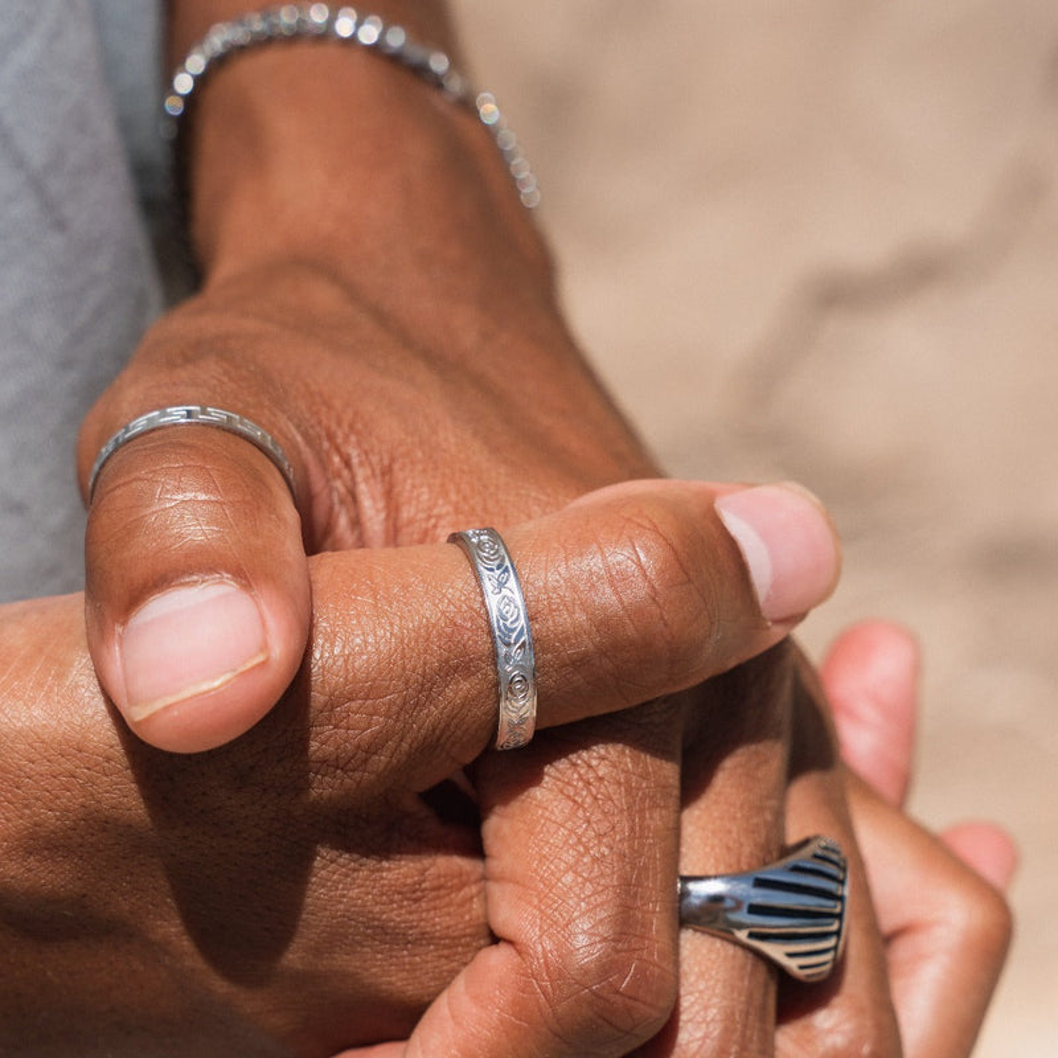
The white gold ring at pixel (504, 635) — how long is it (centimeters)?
Maybe 2.0 centimeters.

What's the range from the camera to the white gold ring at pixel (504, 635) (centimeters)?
Maybe 17.9 centimeters.

